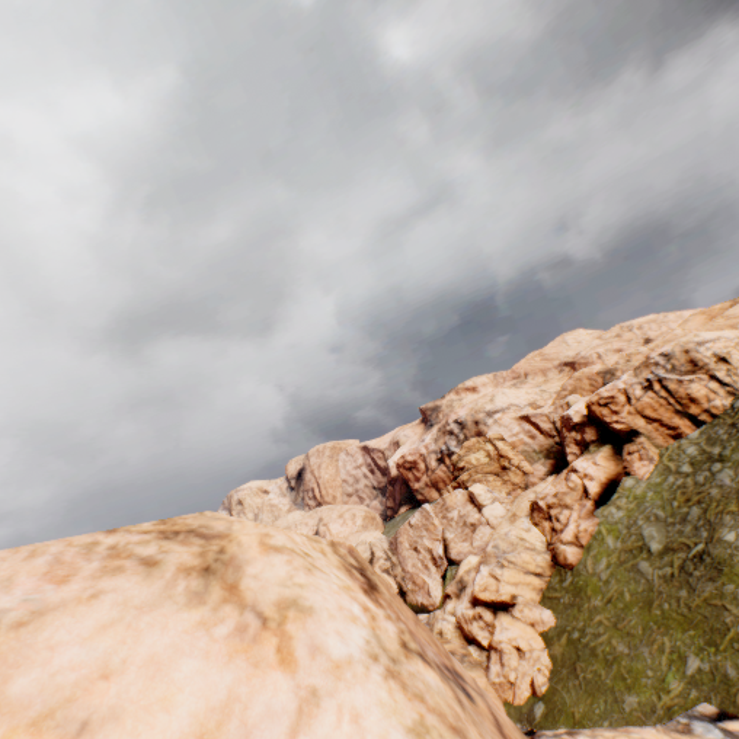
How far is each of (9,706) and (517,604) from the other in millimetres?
35263

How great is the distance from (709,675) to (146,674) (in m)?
26.7

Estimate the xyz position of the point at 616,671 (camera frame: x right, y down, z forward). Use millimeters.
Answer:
(12620, 15646, 23538)

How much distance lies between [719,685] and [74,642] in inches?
1043

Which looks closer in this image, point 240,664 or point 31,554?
point 240,664

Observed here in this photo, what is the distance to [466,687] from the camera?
3.81 metres

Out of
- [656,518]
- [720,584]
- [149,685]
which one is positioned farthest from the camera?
[656,518]

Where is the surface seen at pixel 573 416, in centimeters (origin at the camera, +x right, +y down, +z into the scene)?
(1723, 428, 4038)

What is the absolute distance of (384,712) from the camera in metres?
2.65

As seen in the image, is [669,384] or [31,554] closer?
[31,554]

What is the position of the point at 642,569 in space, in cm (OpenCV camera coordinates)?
(1587, 1187, 2733)

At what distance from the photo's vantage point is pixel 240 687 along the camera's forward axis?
2.56 m

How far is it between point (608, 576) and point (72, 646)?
3278 centimetres

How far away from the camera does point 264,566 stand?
11.9 feet

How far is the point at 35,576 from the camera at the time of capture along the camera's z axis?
3.01 m

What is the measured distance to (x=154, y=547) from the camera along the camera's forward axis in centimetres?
358

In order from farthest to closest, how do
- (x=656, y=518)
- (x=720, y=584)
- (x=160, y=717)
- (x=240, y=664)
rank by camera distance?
(x=656, y=518) → (x=720, y=584) → (x=240, y=664) → (x=160, y=717)

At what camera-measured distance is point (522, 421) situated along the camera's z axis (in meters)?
47.6

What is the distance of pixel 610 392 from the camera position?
37435 mm

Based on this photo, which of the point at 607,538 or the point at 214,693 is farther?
the point at 607,538

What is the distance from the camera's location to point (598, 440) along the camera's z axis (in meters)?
38.0

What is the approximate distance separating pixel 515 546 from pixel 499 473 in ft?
38.1

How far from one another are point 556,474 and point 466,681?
41.0 m
